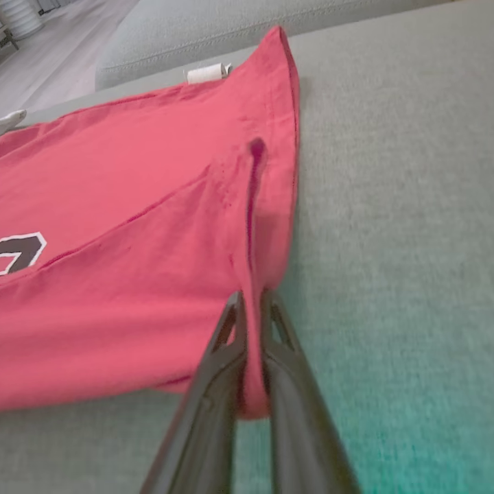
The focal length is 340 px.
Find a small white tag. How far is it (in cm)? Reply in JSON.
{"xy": [213, 73], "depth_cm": 24.2}
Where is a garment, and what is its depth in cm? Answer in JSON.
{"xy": [49, 268], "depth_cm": 15.6}
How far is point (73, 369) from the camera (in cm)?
12.7
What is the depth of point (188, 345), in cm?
12.0
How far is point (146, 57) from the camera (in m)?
0.498
